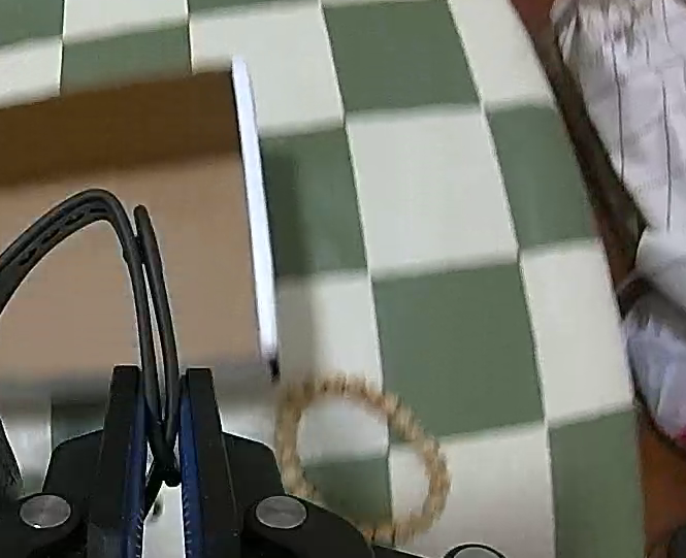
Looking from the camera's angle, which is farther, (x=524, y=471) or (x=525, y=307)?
(x=525, y=307)

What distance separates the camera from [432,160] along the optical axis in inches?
12.40

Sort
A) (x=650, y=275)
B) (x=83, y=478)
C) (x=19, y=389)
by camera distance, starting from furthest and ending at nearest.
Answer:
1. (x=650, y=275)
2. (x=19, y=389)
3. (x=83, y=478)

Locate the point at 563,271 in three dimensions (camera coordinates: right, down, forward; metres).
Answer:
(0.111, -0.002, 0.304)

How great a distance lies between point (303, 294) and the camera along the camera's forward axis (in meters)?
0.292

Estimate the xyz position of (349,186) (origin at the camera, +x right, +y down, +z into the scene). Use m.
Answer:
(0.004, -0.044, 0.308)

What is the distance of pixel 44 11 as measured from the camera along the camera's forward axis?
0.329m

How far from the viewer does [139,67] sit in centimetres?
32.0

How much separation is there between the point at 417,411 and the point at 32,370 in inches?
7.02

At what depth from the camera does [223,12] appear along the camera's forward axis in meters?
0.333

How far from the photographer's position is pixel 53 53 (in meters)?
0.321

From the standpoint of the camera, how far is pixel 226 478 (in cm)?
8.8

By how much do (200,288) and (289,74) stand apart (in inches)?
4.86

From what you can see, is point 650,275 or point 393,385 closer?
point 393,385

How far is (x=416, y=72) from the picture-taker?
32.9cm

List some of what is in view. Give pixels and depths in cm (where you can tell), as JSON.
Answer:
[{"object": "black watch", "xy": [51, 284], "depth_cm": 28.2}, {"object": "green-and-white checkered table", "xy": [425, 101], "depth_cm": 32.4}, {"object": "beaded bracelet", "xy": [359, 453]}]

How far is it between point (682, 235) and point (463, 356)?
0.434 m

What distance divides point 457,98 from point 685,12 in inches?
22.47
